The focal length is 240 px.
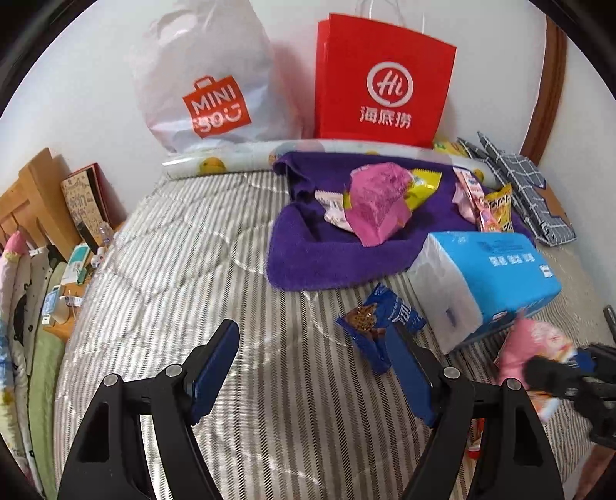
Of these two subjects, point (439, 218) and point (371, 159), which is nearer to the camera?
point (439, 218)

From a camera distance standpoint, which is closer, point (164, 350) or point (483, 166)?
point (164, 350)

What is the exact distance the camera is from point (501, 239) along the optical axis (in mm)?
172

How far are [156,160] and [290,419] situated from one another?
0.589m

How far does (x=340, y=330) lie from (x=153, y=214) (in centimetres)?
28.0

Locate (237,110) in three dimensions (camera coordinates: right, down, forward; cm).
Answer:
(-11.2, -22.5, 28.6)

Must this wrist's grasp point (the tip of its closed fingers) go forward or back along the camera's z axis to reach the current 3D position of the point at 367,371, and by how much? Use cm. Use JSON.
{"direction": "forward", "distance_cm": 2.1}

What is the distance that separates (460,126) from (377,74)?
32.0cm

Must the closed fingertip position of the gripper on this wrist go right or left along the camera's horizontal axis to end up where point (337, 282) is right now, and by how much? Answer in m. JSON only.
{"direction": "right", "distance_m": 0.020}

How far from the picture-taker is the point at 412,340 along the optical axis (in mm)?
93

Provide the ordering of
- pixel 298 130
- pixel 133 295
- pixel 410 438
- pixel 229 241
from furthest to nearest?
pixel 298 130 → pixel 229 241 → pixel 133 295 → pixel 410 438

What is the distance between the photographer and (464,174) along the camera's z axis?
0.894 ft

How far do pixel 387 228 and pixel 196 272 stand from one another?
17.6 centimetres

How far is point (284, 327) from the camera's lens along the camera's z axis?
174mm

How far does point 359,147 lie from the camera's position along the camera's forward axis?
335 millimetres

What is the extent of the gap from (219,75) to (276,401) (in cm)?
37.9

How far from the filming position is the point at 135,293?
0.182 metres

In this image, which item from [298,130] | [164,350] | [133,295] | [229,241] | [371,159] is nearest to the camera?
[164,350]

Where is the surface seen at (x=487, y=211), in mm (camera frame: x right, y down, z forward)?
(227, -66, 241)

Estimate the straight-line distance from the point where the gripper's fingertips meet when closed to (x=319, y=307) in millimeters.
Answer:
58

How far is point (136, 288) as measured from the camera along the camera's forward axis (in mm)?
186

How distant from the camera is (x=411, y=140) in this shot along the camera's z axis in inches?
14.83

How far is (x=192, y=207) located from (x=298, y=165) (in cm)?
16.0

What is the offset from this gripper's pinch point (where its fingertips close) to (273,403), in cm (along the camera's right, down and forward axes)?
(-2.5, 5.6, 0.2)

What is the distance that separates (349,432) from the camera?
119mm

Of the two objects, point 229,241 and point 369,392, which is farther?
point 229,241

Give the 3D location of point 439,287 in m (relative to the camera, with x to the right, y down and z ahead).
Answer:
(0.099, 0.020, 0.166)
